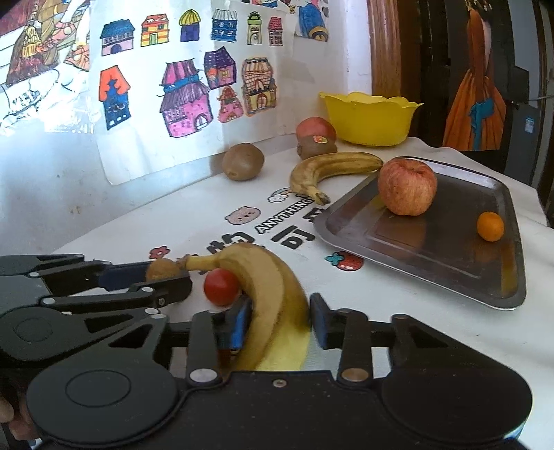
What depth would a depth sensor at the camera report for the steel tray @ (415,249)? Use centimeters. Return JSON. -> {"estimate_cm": 21.4}
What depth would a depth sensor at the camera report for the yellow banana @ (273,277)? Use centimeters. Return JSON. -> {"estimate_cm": 13.5}
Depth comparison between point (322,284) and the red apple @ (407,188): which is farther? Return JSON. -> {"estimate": "red apple @ (407,188)"}
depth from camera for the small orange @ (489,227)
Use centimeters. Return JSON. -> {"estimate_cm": 19.9}
